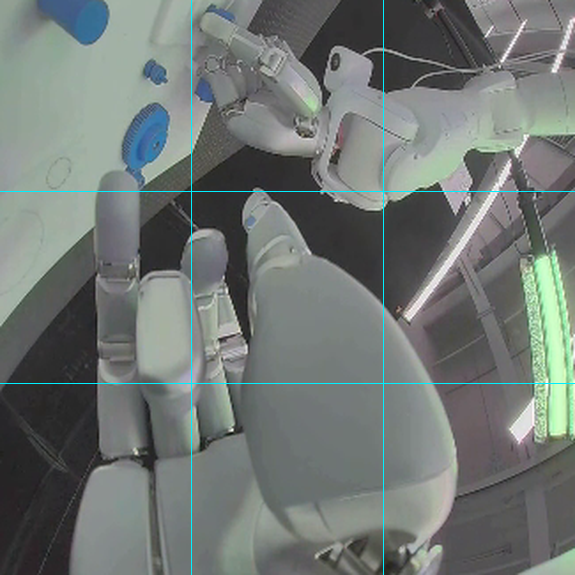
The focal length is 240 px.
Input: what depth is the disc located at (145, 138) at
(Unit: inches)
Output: 7.6
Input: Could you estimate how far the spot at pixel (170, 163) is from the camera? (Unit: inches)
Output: 13.0
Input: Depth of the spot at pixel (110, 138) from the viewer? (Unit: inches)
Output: 6.5
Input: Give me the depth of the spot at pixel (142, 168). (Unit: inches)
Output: 10.1
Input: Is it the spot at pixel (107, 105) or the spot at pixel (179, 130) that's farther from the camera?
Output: spot at pixel (179, 130)
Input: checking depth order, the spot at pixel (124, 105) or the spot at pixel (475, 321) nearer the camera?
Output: spot at pixel (124, 105)
